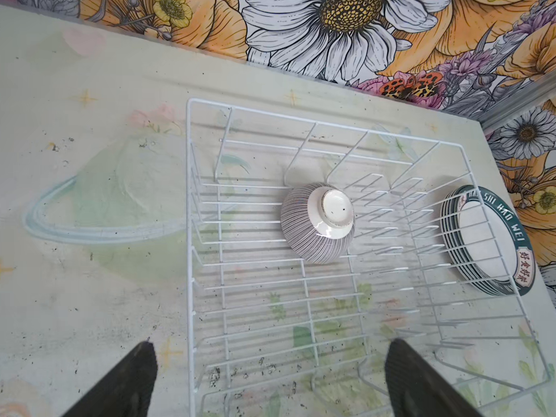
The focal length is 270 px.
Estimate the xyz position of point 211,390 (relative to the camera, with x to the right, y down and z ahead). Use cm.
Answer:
(-7.5, 19.1, 30.4)

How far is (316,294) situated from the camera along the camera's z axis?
391 millimetres

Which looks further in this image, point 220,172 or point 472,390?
point 472,390

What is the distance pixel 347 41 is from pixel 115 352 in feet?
1.87

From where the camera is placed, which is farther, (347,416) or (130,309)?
(347,416)

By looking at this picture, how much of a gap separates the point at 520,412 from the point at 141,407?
64.3 cm

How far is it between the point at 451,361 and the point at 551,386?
0.25 meters

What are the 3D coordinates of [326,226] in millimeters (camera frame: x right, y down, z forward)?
(61, 21, 344)

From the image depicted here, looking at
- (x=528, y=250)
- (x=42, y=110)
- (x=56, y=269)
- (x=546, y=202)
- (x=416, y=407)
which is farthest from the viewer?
(x=546, y=202)

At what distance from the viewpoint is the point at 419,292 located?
46.6 cm

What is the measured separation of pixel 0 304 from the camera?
0.848 ft

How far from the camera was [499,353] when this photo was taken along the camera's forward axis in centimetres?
49.1

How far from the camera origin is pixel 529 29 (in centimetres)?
52.7

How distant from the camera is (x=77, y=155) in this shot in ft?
1.08

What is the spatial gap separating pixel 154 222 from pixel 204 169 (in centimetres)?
10.0

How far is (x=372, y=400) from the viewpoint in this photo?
372mm

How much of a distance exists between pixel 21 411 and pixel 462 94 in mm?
933

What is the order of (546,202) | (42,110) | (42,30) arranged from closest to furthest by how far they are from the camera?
(42,110) → (42,30) → (546,202)

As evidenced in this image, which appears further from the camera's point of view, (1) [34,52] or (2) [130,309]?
(1) [34,52]

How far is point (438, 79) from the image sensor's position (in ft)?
2.05

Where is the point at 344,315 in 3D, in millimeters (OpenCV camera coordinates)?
(96, 145, 396)

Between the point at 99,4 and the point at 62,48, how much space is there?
0.09m

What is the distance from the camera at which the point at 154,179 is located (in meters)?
0.36
